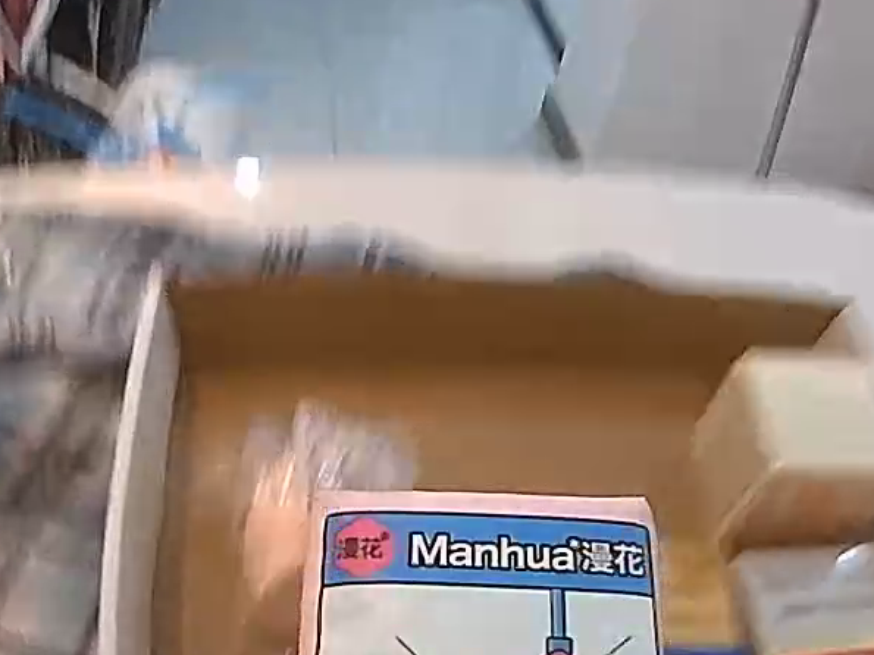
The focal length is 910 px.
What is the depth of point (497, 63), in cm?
196.7
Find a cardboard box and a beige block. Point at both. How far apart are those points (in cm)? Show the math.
Cardboard box: at (576, 384), depth ≈ 31.0 cm
Beige block: at (805, 450), depth ≈ 24.5 cm
Difference across the image ≈ 6.4 cm
Depth difference = 31.0 − 24.5 = 6.5 cm
Straight-line distance = √(difference across the image² + depth difference²) = √(6.4² + 6.5²) = 9.1 cm
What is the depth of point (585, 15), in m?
1.574
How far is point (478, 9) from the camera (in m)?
2.135
